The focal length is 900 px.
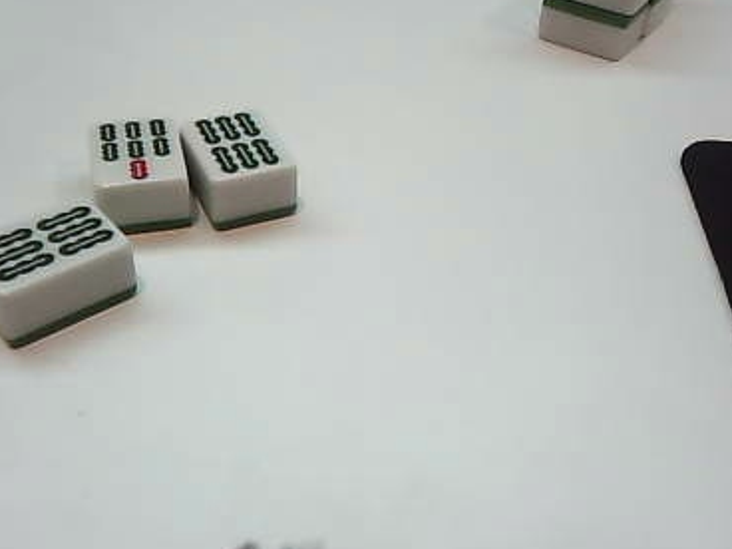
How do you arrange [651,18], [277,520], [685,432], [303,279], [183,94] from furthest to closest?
[651,18] → [183,94] → [303,279] → [685,432] → [277,520]

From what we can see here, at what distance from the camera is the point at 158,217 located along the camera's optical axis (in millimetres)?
316

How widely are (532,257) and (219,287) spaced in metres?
0.110

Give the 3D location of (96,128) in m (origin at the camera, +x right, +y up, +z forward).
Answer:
(-0.099, 0.054, 0.328)

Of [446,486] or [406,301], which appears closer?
[446,486]

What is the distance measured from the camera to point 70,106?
38.1 centimetres

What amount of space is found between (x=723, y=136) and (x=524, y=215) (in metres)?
0.114

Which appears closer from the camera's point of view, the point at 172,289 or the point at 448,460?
the point at 448,460

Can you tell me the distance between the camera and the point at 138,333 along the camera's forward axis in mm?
282

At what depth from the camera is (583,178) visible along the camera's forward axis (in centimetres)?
36.0

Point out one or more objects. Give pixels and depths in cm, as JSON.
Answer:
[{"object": "white bench", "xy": [492, 408], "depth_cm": 26.7}]

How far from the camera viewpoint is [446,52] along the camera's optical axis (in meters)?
0.436

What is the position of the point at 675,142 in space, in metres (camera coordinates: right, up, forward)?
(0.131, 0.056, 0.385)

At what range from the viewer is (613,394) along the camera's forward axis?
0.897ft

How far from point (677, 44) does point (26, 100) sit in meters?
0.315

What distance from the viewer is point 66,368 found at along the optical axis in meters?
0.269

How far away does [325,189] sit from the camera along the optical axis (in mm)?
345

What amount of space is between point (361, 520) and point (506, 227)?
13.7 centimetres
